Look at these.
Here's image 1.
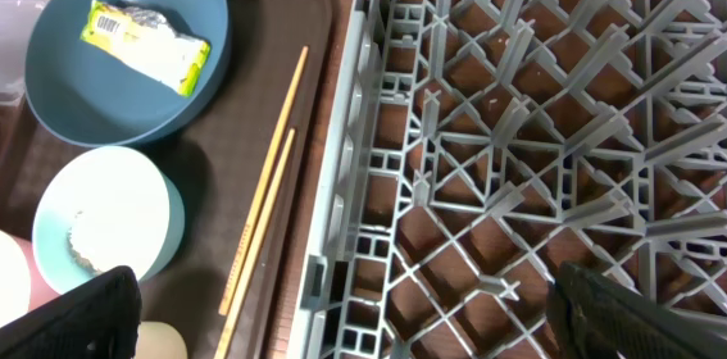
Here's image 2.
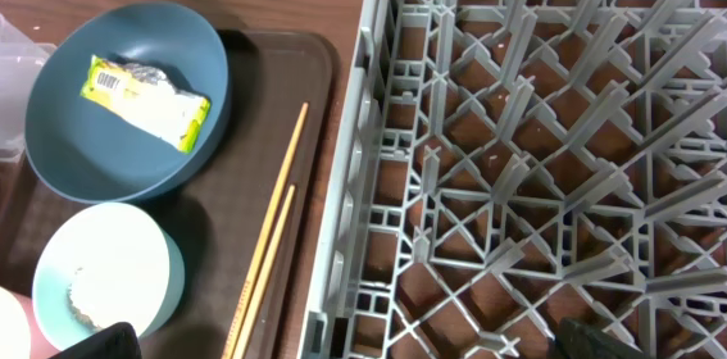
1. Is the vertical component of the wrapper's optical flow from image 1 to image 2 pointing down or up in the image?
Down.
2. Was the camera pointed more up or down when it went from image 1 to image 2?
Up.
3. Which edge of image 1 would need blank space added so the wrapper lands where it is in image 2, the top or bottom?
Top.
